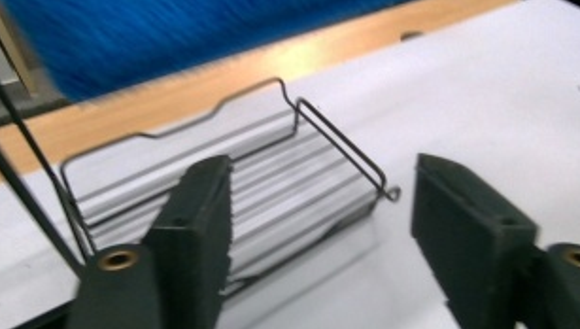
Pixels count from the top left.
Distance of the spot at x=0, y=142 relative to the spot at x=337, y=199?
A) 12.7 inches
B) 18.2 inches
A) 12.7 inches
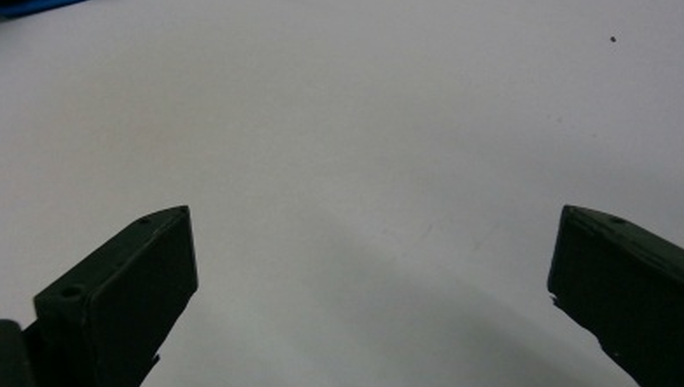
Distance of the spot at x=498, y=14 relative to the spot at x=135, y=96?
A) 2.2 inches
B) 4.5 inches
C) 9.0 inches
C) 9.0 inches
